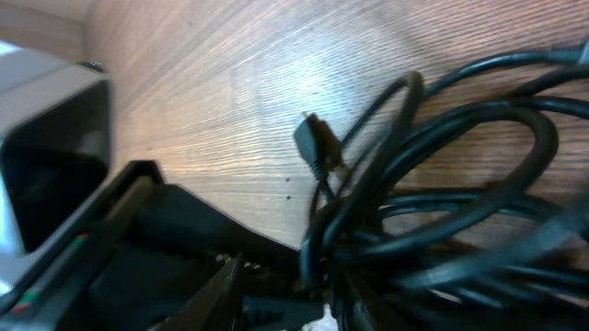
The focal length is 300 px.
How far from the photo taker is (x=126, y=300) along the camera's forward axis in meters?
0.093

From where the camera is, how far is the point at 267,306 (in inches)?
4.21

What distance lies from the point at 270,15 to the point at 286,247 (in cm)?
19.6

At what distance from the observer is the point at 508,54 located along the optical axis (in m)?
0.131

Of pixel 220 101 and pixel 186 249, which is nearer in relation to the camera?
pixel 186 249

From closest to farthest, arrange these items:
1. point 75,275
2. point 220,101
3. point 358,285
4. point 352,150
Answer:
point 358,285, point 75,275, point 352,150, point 220,101

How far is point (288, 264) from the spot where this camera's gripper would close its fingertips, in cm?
2.4

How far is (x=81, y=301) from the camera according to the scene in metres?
0.090

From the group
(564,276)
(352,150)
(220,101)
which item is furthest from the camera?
(220,101)

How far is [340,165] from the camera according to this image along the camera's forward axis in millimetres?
197

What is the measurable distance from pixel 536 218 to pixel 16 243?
182mm

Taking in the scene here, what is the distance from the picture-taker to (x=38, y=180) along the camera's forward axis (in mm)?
77

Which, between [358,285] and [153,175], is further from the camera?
[153,175]

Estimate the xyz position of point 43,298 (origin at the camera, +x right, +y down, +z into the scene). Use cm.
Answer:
(-7.5, 4.1, 9.0)

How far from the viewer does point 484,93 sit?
13.9 centimetres

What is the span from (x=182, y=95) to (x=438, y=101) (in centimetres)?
29.6

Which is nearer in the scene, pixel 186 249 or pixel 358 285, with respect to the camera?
pixel 358 285

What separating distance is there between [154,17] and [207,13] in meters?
0.148

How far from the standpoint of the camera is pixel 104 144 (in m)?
0.099

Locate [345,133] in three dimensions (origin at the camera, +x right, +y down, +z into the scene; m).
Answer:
(0.035, -0.020, 0.196)

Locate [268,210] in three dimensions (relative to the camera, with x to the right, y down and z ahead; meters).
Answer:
(-0.020, 0.039, 0.256)

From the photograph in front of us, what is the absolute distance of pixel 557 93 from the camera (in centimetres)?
12.1

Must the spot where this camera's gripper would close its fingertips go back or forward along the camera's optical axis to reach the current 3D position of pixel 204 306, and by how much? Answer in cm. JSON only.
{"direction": "back", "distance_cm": 3.2}

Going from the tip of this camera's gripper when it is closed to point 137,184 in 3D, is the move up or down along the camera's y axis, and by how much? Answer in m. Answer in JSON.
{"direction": "up", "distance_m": 0.025}

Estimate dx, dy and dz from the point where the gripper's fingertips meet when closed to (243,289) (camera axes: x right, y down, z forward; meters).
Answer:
(-0.016, 0.008, 0.007)

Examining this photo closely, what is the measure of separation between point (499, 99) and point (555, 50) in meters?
0.026

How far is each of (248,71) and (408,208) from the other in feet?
0.592
